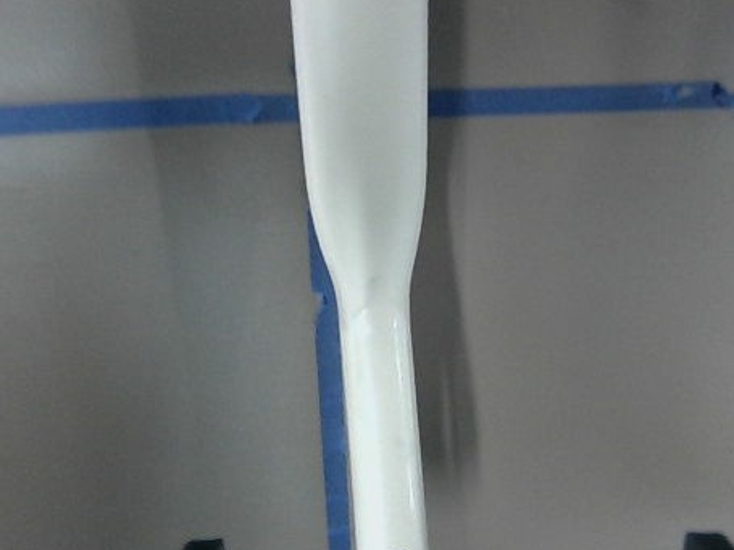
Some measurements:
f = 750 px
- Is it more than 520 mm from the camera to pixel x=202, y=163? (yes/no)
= No
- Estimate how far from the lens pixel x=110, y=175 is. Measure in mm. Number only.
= 270
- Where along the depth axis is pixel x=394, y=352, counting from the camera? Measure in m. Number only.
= 0.250
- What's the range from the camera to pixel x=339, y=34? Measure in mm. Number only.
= 209
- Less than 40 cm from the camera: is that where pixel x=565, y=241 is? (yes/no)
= Yes
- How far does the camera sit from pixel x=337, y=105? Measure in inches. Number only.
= 8.5
